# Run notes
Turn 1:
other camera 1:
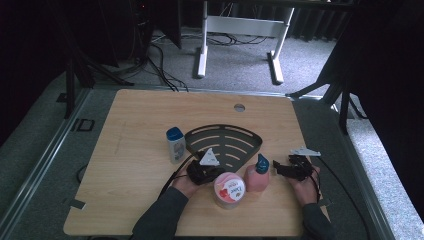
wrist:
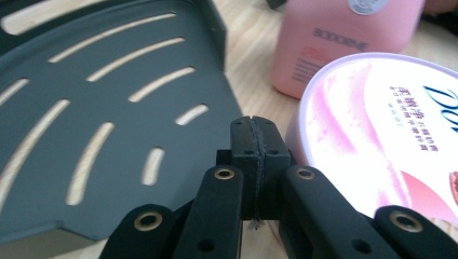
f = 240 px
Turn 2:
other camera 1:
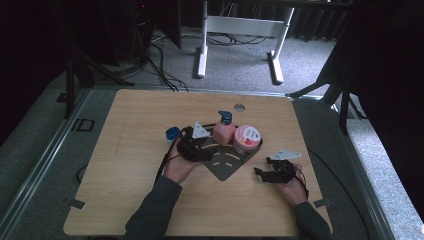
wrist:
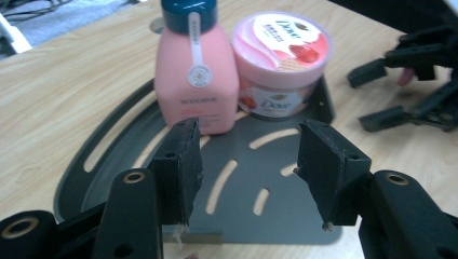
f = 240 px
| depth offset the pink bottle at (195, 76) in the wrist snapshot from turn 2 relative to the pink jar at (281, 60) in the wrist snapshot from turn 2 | -35 mm |
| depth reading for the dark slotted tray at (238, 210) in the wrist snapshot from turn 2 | 202 mm |
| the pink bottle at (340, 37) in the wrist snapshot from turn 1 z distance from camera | 132 mm |
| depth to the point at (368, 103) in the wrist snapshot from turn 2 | 277 mm |
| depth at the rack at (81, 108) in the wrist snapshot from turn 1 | 165 mm |
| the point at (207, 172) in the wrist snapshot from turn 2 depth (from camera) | 222 mm |
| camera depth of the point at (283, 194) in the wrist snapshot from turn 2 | 211 mm |
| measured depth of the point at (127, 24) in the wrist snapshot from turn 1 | 219 mm |
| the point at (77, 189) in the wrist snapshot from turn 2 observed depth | 190 mm |
